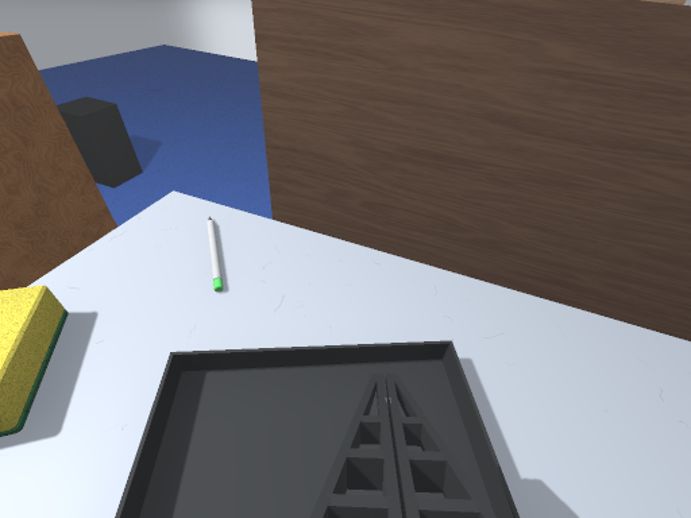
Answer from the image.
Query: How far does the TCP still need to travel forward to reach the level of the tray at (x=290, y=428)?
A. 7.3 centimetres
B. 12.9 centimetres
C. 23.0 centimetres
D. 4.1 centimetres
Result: A. 7.3 centimetres
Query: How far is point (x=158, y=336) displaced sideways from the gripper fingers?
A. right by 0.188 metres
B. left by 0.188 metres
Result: B. left by 0.188 metres
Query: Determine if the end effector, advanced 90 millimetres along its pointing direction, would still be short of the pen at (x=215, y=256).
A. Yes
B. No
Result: A. Yes
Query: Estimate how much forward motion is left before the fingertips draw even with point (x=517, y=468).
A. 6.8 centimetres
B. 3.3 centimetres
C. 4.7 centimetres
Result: A. 6.8 centimetres
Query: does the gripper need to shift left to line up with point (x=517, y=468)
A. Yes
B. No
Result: B. No
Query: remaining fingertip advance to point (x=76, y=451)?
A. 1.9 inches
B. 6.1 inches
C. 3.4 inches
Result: A. 1.9 inches
